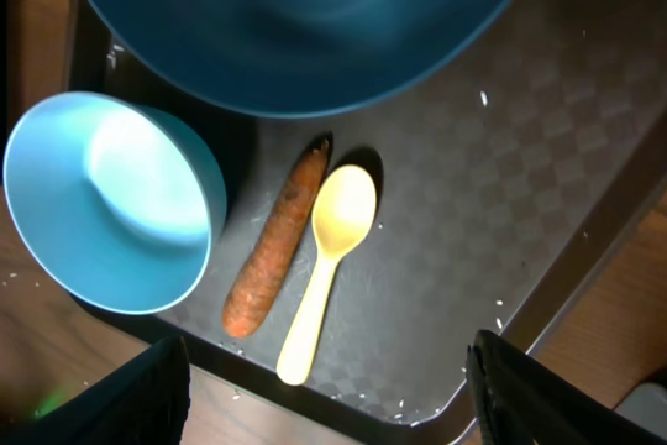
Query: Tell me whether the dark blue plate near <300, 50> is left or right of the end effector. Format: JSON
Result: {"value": "left"}
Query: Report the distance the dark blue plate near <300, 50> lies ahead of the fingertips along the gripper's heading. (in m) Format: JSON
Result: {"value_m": 0.144}
